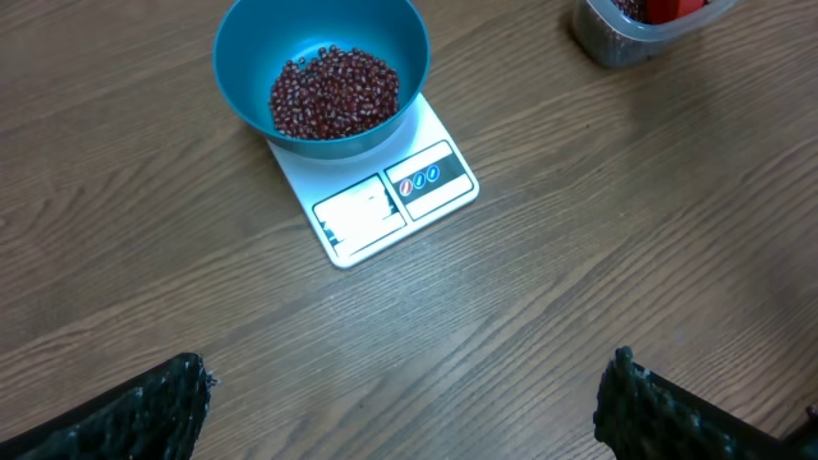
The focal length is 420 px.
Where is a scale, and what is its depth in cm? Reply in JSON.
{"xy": [373, 196], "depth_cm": 37.4}
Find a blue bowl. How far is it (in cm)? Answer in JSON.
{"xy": [274, 31], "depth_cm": 36.7}
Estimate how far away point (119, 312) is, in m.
0.352
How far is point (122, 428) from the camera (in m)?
0.069
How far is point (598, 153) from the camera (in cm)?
42.1
